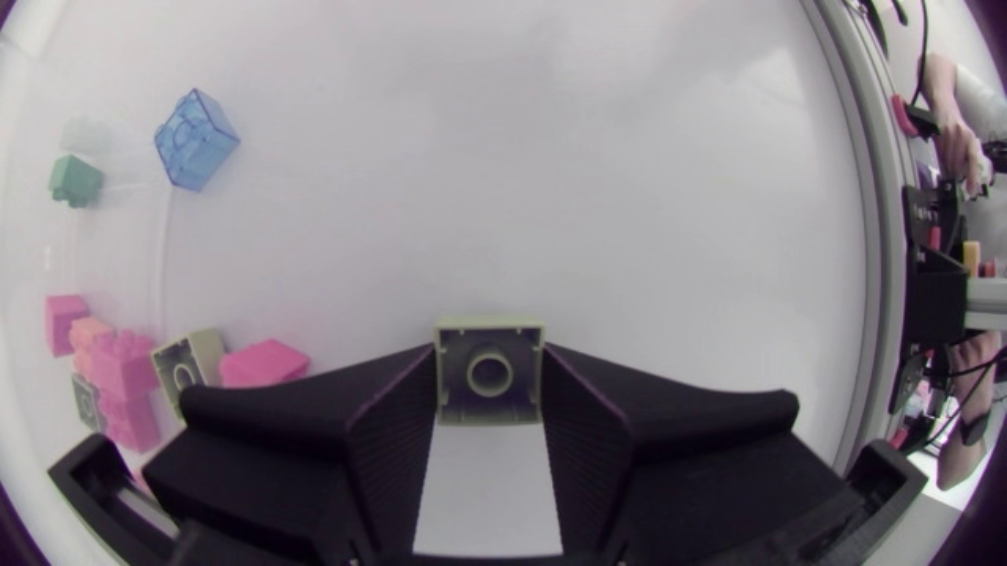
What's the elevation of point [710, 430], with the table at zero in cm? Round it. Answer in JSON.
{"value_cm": 9}
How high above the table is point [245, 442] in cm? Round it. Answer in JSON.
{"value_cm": 9}
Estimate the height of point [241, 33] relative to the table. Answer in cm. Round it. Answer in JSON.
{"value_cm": 0}
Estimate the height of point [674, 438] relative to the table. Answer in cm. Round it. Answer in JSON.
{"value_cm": 9}
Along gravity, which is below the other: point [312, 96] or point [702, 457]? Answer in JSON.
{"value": "point [312, 96]"}
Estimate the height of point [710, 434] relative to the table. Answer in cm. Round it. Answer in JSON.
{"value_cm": 9}
